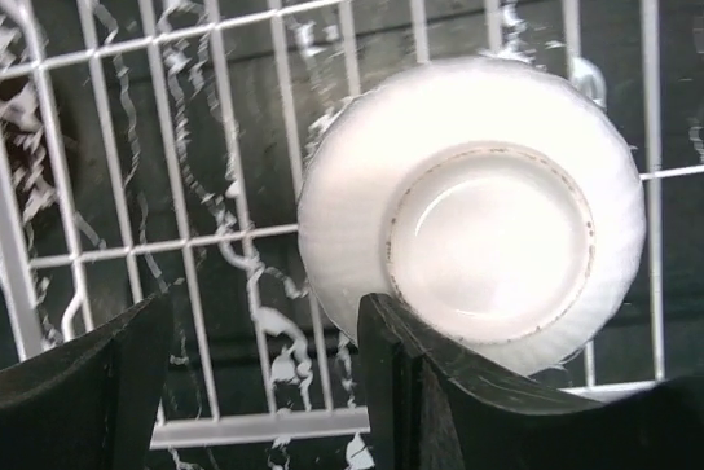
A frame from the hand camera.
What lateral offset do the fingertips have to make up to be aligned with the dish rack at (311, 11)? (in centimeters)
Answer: 1.9 centimetres right
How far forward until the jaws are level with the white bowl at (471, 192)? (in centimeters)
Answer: Around 0.7 centimetres
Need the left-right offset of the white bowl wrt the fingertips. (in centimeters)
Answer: 5.2 centimetres right
